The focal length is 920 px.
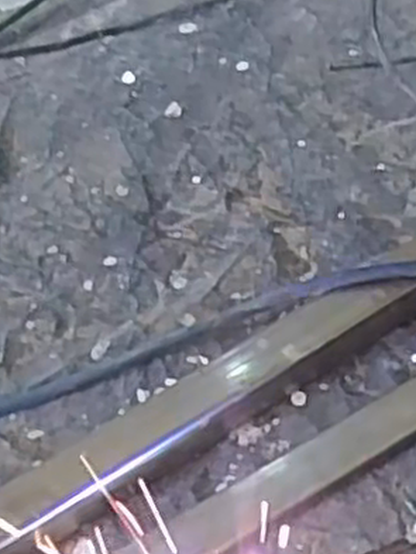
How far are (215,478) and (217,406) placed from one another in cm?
4.4

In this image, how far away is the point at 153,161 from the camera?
0.733 m

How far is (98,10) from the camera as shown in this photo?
0.864 m

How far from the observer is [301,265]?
645 millimetres

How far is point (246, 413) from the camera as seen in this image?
57.9 centimetres

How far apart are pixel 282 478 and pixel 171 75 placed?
396 millimetres

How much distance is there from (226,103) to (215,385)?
29.4cm

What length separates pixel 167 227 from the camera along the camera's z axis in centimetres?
69.0

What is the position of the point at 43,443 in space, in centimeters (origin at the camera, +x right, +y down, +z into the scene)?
(-10.3, 10.5, 59.1)

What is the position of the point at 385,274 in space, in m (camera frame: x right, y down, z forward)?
(0.113, -0.002, 0.577)

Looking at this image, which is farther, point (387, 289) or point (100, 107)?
point (100, 107)

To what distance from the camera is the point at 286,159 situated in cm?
71.8

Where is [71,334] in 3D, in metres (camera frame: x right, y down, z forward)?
(-0.092, 0.040, 0.638)

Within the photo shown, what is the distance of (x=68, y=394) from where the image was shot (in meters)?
0.604

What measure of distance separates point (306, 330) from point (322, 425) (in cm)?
6.0

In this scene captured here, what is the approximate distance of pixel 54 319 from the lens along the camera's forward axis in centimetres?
64.8

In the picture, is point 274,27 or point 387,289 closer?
point 387,289

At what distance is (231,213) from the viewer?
68.7cm

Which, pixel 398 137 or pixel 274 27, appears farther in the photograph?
pixel 274 27

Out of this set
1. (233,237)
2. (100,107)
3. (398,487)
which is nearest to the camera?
(398,487)

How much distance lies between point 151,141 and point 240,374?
0.845 feet

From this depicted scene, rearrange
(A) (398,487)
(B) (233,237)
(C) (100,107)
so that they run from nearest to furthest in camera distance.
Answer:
(A) (398,487), (B) (233,237), (C) (100,107)

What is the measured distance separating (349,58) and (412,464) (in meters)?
0.384
